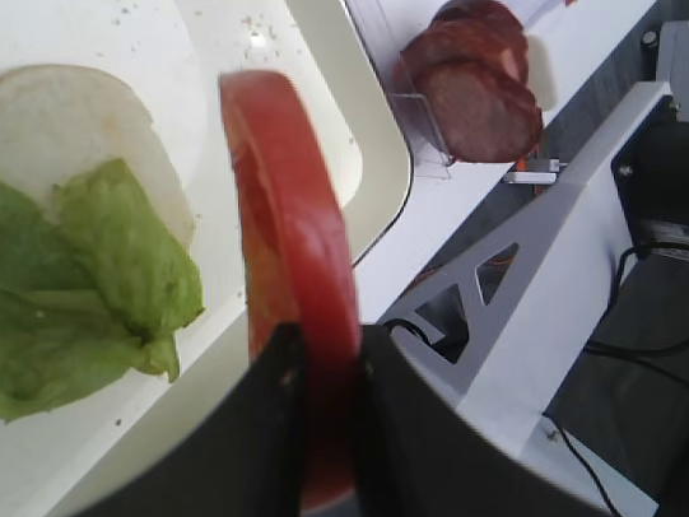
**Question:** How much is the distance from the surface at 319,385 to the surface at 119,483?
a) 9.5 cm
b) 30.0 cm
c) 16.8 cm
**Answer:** c) 16.8 cm

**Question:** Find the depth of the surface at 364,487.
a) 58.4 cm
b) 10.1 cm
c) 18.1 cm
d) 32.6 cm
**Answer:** b) 10.1 cm

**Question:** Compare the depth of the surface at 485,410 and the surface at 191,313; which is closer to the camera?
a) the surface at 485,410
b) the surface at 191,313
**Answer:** b) the surface at 191,313

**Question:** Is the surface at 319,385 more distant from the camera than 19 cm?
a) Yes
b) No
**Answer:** b) No

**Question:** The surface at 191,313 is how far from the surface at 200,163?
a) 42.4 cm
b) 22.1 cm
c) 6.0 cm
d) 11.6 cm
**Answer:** c) 6.0 cm

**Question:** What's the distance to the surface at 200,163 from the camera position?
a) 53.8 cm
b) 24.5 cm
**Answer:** b) 24.5 cm

